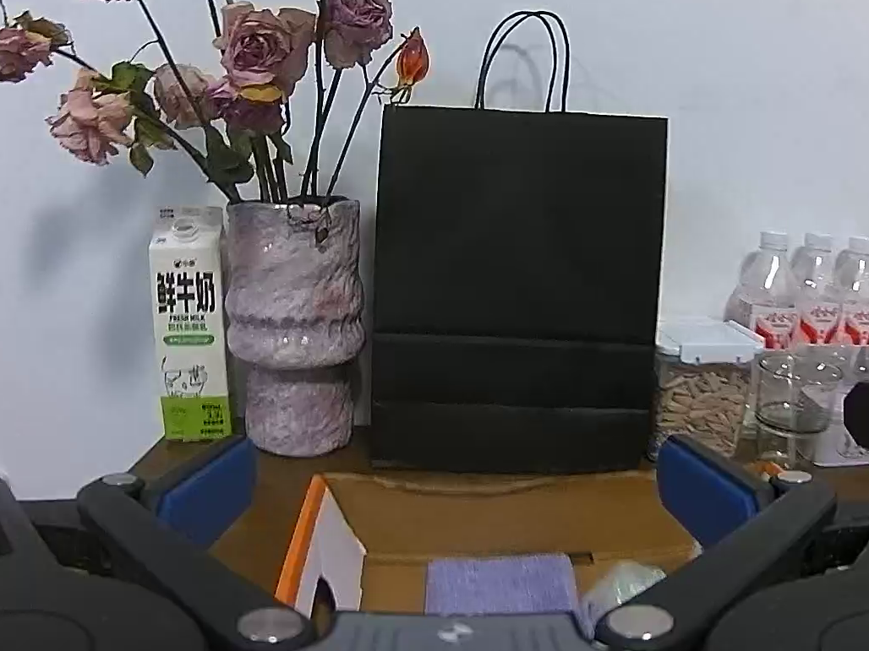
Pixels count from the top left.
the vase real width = 0.128m
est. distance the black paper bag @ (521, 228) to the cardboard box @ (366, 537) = 0.287m
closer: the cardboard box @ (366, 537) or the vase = the cardboard box
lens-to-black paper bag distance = 0.546m
